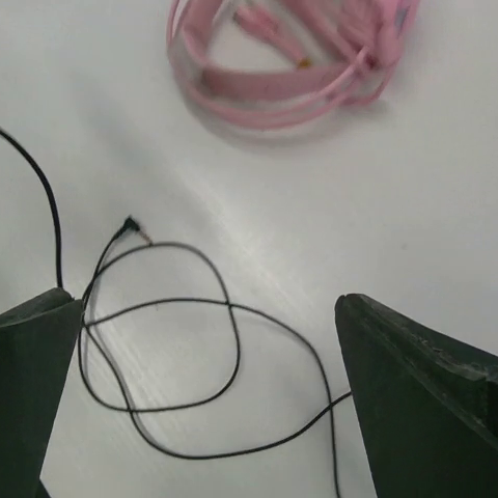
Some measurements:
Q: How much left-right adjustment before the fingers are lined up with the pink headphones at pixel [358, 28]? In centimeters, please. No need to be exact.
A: The lateral offset of the pink headphones at pixel [358, 28] from the gripper fingertips is 10 cm to the right.
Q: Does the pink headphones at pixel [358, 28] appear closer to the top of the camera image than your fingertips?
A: Yes.
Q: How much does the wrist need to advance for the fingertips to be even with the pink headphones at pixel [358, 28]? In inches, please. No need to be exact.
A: The along-axis distance from the fingertips to the pink headphones at pixel [358, 28] works out to 9 in.
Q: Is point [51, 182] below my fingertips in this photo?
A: No.
